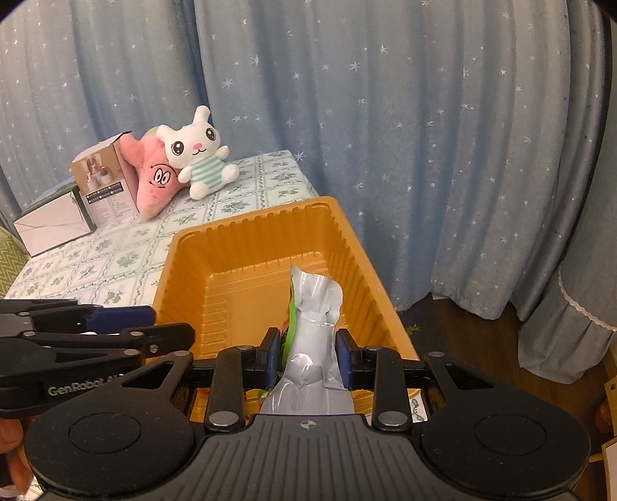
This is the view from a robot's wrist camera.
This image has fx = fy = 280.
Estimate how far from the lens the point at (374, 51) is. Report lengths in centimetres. 56.7cm
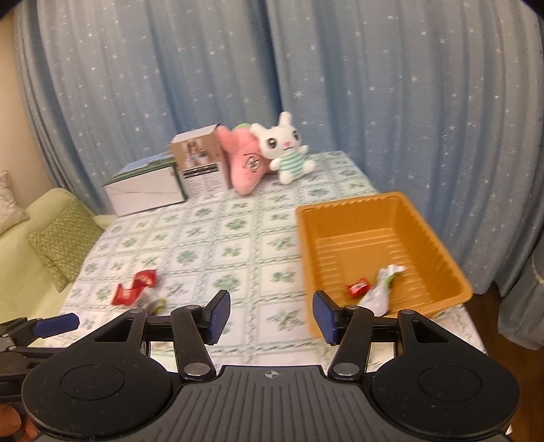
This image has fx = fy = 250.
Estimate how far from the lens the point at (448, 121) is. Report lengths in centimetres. 68.8cm
